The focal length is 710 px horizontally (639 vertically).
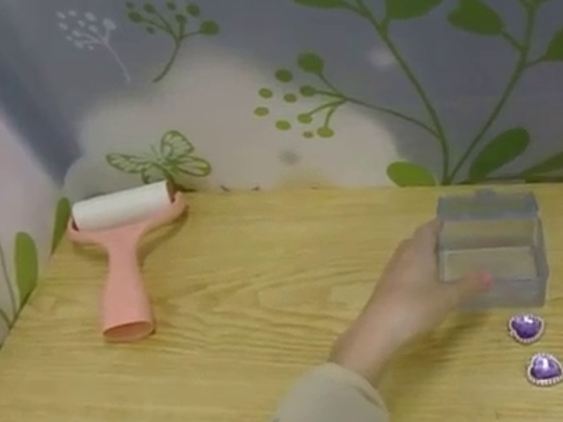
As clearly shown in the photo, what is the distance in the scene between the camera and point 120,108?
751mm

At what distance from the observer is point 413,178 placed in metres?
0.754

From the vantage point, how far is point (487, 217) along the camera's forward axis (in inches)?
27.57

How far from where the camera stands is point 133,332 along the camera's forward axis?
2.328 feet

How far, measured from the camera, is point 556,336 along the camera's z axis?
59.6 cm

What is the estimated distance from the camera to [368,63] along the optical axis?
2.025 feet

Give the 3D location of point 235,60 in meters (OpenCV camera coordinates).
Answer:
(-0.040, -0.153, 0.656)

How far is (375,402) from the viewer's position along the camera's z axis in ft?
1.592

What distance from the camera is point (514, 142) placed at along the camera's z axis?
0.677 meters

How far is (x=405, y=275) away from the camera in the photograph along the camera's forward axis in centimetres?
54.7
